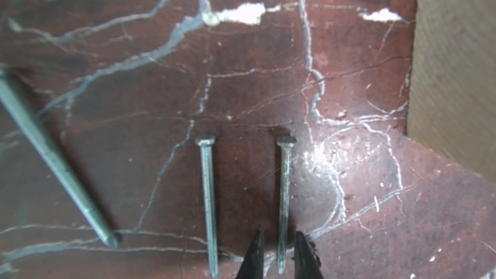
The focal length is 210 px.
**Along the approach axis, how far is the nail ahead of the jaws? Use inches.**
0.2 inches.

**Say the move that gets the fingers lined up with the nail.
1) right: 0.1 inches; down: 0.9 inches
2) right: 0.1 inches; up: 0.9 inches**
2

